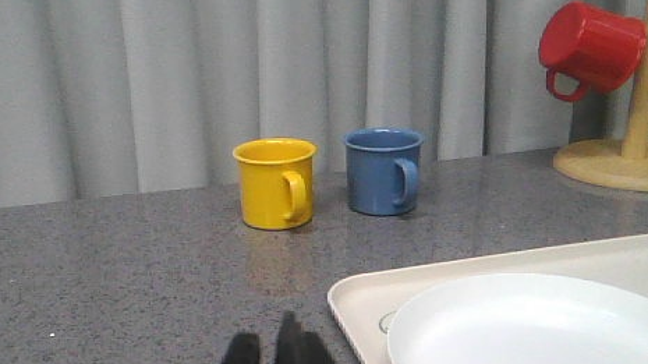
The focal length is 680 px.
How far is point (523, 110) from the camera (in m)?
0.81
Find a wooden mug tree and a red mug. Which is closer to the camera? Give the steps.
Wooden mug tree: pixel (636, 162), depth ~ 73.0 cm
Red mug: pixel (590, 43), depth ~ 65.7 cm
Depths: 65.7 < 73.0
Closer to the camera: red mug
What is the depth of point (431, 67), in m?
0.78
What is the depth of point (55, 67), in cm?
69.4
